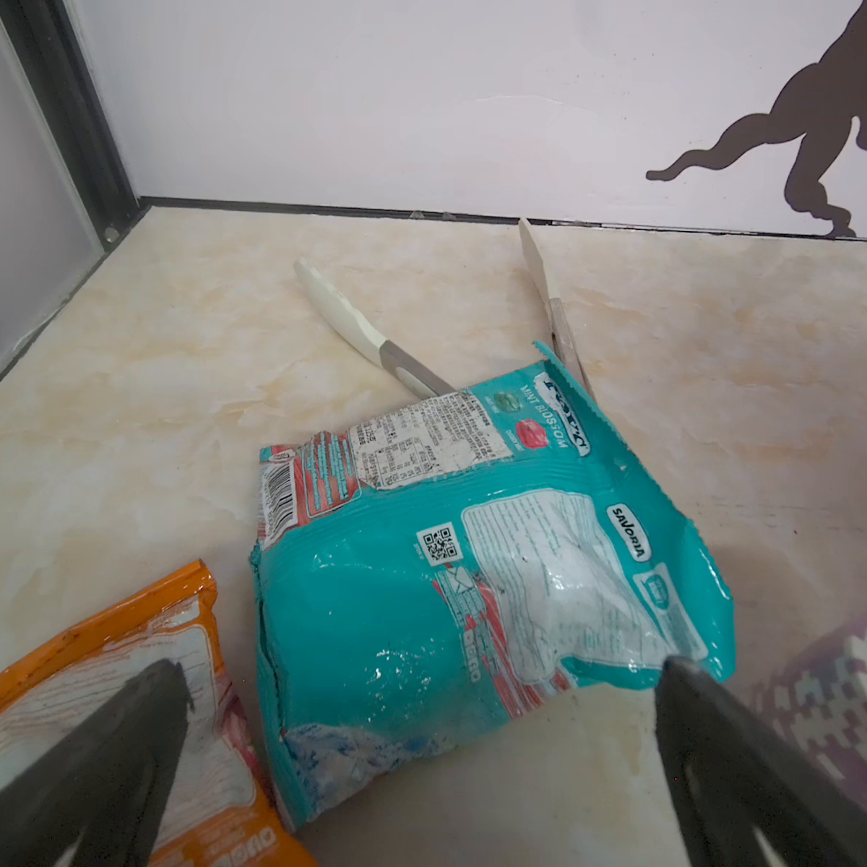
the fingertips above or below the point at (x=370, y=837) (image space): above
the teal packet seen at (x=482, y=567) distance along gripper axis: 5.6 cm
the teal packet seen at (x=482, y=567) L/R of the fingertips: right
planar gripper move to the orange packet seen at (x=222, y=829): 4.5 cm to the left and 4.5 cm down
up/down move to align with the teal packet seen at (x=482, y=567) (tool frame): 2.3 cm down
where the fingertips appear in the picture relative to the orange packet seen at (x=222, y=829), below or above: above
